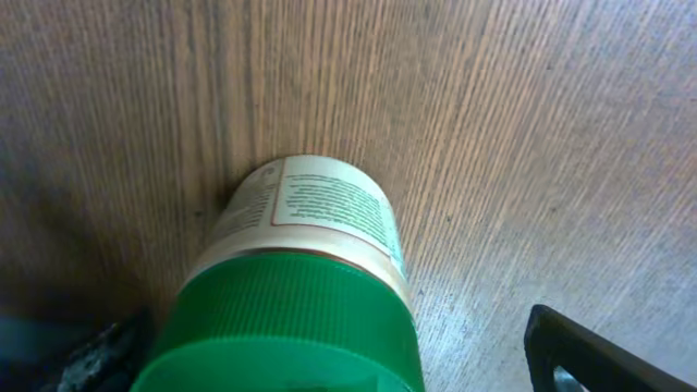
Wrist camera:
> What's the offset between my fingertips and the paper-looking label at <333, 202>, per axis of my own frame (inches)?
Left: 0.1 inches, up: 1.1 inches and forward: 0.8 inches.
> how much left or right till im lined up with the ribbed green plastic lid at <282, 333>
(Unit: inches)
Left: 0.4 inches.
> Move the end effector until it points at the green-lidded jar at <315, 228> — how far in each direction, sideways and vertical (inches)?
Left: 0.3 inches and up: 1.0 inches.
